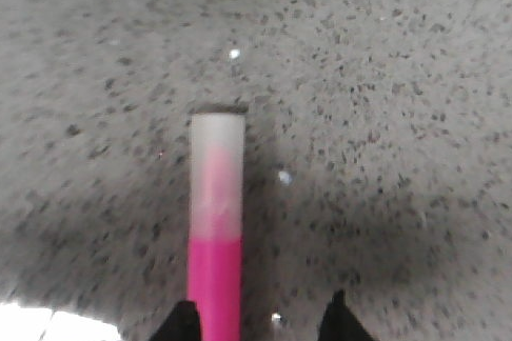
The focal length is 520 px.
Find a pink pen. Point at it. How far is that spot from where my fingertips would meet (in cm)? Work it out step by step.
Where the fingertips would meet: at (262, 340), depth ~ 11.6 cm
Pink pen: at (217, 134), depth ~ 14.7 cm
Ahead = object depth - fingertip depth = 14.7 - 11.6 = 3.1 cm
Right of the fingertips ~ -1.3 cm
Down from the fingertips ~ -5.0 cm
Total distance = sqrt(ahead**2 + right**2 + down**2) = sqrt(3.1**2 + (-1.3)**2 + (-5.0)**2) = 6.0 cm
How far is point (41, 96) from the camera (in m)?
0.15
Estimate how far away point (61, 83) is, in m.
0.15
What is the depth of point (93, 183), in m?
0.16
